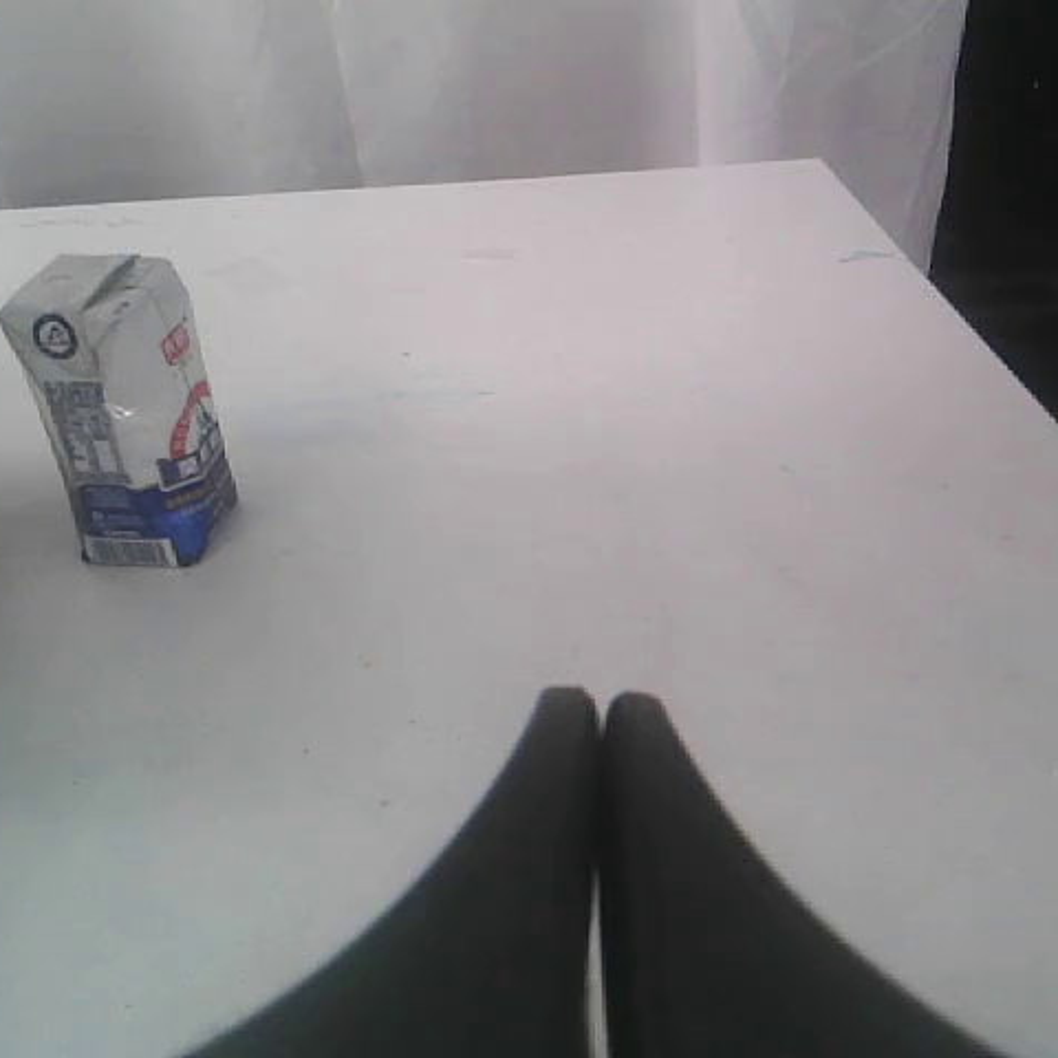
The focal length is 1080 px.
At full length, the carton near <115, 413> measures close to 0.114 meters.
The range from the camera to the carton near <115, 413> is 0.362 meters.
